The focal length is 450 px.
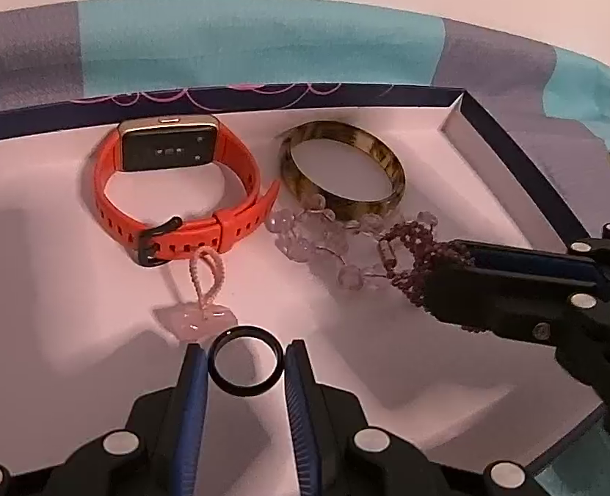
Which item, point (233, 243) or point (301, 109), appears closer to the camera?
point (233, 243)

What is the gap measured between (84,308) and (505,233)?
20.4cm

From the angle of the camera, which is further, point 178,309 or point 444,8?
point 444,8

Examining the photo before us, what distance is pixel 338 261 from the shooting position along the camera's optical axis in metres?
0.181

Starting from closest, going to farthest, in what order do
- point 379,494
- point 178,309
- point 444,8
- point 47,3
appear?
point 379,494 → point 178,309 → point 47,3 → point 444,8

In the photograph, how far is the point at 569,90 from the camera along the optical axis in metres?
0.418

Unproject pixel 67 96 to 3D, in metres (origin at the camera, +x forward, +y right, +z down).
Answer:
(0.218, -0.131, -0.086)

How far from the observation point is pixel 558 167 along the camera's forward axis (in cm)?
29.3

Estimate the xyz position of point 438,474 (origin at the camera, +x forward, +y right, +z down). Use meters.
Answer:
(0.077, 0.027, 0.043)

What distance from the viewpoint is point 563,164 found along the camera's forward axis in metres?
0.298

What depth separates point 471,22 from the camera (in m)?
0.328

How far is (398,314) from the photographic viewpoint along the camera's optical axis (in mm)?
174

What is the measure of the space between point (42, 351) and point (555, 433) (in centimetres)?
19.9

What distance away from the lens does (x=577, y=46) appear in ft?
1.330

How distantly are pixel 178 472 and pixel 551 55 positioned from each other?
47.1 centimetres

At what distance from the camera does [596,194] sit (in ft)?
0.950

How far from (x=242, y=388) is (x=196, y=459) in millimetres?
40

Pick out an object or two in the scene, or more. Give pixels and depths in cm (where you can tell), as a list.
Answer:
- mottled brown-and-yellow bangle (343,171)
- orange-strapped smartwatch (178,197): 18.0 cm
- thin black ring (245,367)
